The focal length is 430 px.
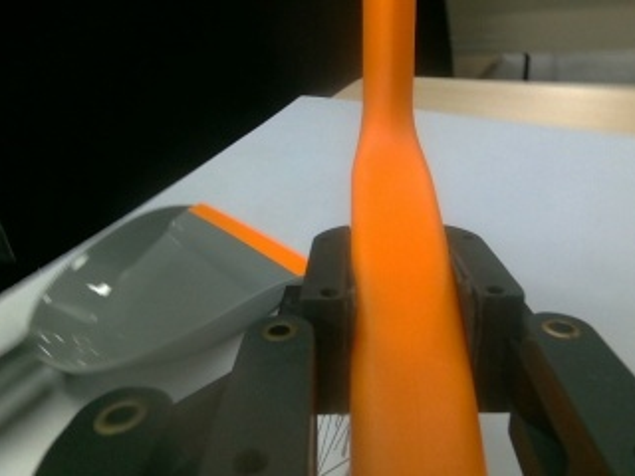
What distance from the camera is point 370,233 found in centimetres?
8.7

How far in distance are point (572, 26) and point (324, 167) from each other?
3.875 ft

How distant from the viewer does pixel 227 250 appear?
320 mm

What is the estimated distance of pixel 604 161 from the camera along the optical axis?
0.250 meters

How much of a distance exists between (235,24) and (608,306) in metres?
0.810

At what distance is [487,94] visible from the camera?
0.406 m

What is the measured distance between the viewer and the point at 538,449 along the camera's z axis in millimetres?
61

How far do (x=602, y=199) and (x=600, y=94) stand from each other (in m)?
0.168

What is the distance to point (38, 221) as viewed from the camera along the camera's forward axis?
0.696 metres

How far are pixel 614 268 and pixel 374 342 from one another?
6.95 inches

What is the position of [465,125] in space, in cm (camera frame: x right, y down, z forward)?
(12.0, -9.1, 34.0)

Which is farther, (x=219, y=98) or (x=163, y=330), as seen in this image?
(x=219, y=98)

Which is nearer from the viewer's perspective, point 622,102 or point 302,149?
point 622,102

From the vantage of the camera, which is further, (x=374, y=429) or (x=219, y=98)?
(x=219, y=98)

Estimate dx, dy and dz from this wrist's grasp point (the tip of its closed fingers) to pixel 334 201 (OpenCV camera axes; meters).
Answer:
(-0.005, -0.034, 0.218)

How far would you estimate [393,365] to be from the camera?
0.239 ft

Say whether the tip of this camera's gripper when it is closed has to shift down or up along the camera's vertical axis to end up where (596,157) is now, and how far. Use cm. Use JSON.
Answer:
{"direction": "up", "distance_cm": 5.7}

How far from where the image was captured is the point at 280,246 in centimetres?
30.6

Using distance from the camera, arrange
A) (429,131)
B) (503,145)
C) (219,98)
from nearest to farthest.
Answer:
1. (503,145)
2. (429,131)
3. (219,98)

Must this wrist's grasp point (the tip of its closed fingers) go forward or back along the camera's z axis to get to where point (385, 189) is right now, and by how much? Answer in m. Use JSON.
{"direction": "back", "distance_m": 0.023}

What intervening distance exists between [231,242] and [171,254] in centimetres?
5.9

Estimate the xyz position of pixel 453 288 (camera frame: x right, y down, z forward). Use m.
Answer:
(0.027, 0.010, 0.083)

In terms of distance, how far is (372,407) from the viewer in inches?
2.72

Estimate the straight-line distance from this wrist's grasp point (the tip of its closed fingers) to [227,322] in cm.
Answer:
15.4

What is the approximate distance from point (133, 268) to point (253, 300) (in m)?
0.156

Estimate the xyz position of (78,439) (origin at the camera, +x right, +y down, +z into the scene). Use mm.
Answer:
(-30, 25, 56)

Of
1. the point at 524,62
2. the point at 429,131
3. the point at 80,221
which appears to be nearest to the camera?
the point at 429,131
